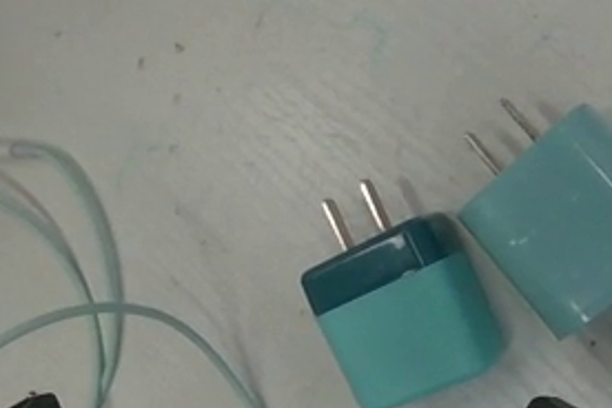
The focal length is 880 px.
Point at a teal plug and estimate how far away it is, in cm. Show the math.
Pixel: (402, 311)
Edge pixels: (319, 322), (468, 258)
Span in pixels = √((468 − 319)² + (322 − 258)²) = 162 px
Actual span ≈ 4.4 cm
Distance = focal length × actual span / span in pixels = 880 × 4.4 / 162 = 23.9 cm
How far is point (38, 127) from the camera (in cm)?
31.0
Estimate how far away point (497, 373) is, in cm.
24.9
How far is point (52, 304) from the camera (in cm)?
32.1
